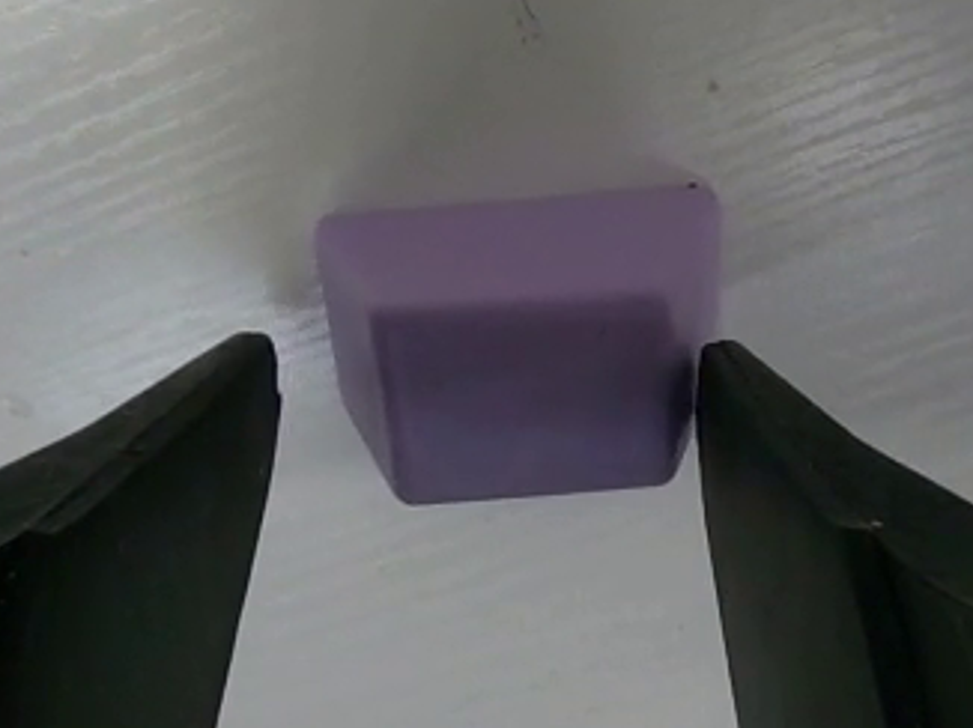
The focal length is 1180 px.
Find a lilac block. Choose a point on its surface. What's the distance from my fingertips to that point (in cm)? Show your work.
Where the fingertips would meet: at (482, 365), depth ≈ 14.9 cm
Lilac block: at (517, 341), depth ≈ 13.8 cm
Forward = object depth - fingertip depth = 13.8 - 14.9 = -1.1 cm
Right of the fingertips ≈ 0.5 cm
Down from the fingertips ≈ -0.4 cm
Distance = √(forward² + right² + down²) = √((-1.1)² + 0.5² + (-0.4)²) = 1.3 cm
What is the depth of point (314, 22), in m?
0.139
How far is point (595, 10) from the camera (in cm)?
14.0
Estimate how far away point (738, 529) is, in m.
0.119
